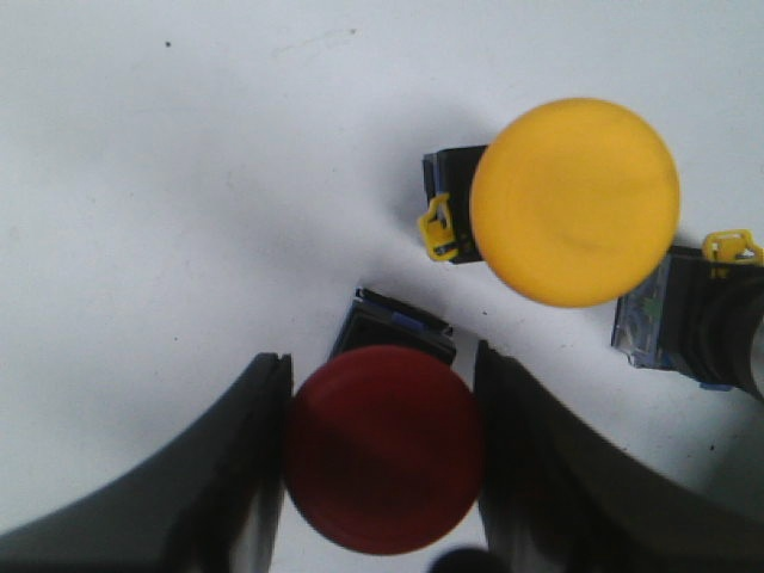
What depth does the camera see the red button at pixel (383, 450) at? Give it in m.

0.106 metres.

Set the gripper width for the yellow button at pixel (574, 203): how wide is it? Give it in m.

0.038 metres.

